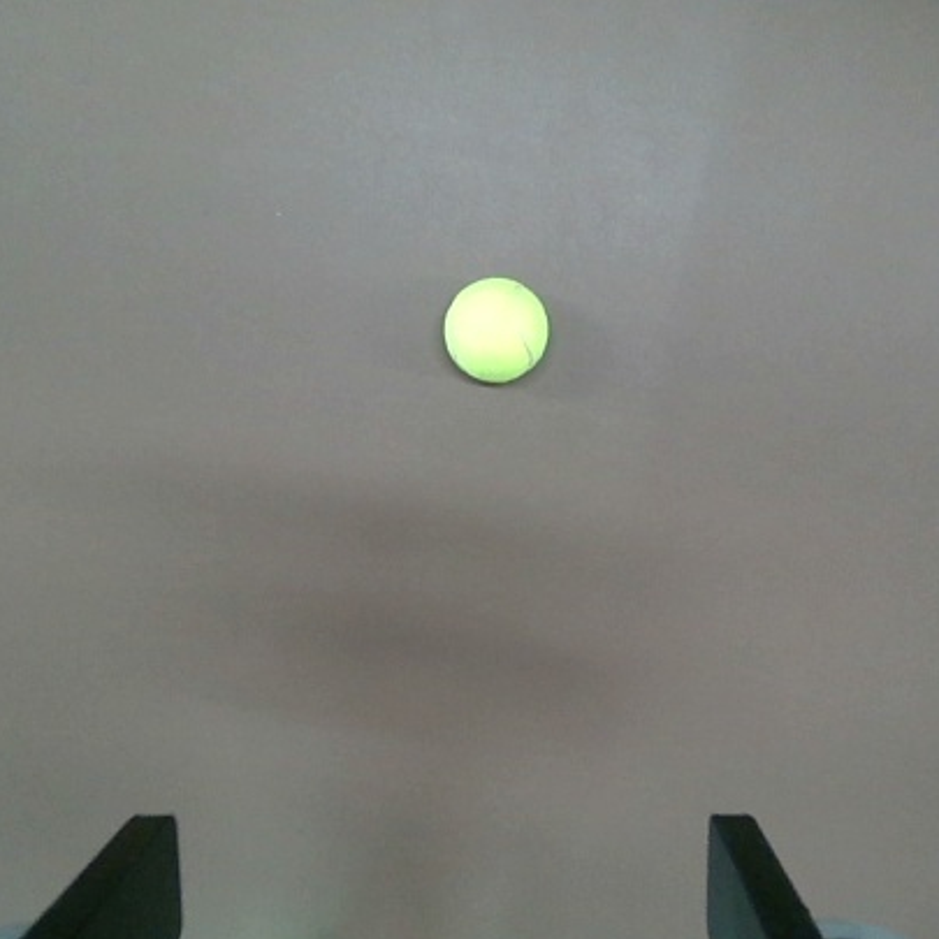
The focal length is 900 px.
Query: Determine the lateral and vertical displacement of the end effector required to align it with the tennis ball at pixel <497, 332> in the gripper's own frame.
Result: 0.6 cm to the right, 12.5 cm up
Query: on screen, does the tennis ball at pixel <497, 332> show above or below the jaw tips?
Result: above
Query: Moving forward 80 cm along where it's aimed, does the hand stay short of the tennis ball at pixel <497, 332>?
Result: no
